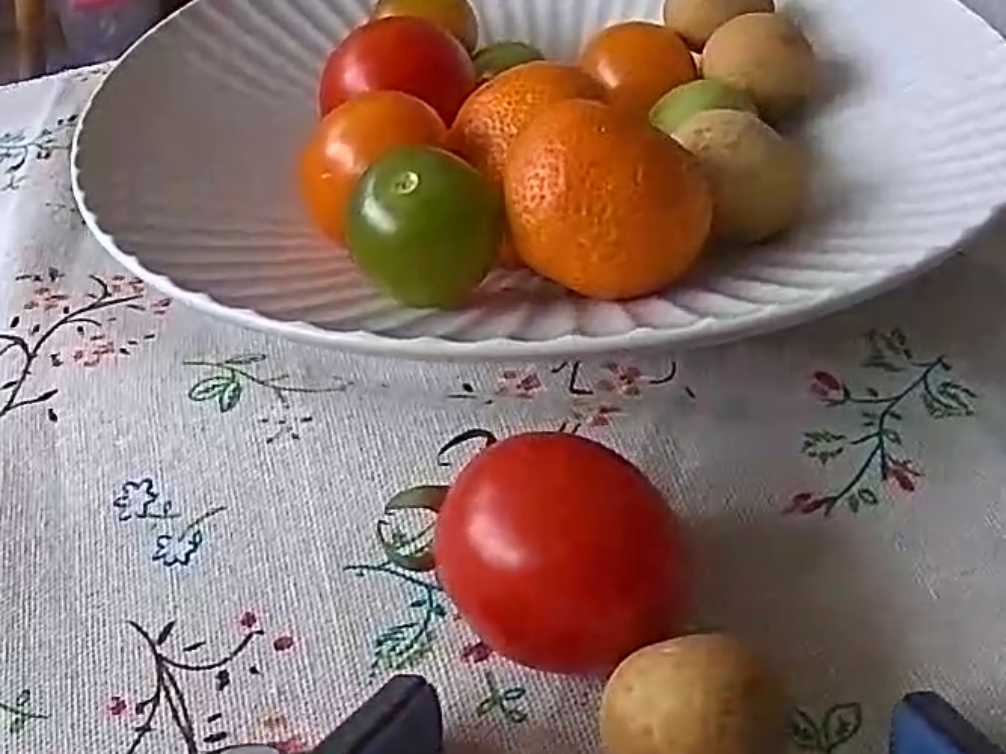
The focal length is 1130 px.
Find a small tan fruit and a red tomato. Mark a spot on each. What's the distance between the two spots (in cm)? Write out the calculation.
Small tan fruit: pixel (694, 712), depth ≈ 13.9 cm
Red tomato: pixel (560, 557), depth ≈ 14.9 cm
Difference across the image ≈ 2.6 cm
Depth difference = 14.9 - 13.9 = 1.0 cm
Straight-line distance = sqrt(difference across the image^2 + depth difference^2) = sqrt(2.6^2 + 1.0^2) = 2.8 cm
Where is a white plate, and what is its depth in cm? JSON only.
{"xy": [920, 140], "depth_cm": 22.7}
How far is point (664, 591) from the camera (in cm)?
15.5
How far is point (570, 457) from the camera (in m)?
0.15
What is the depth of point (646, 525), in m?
0.15
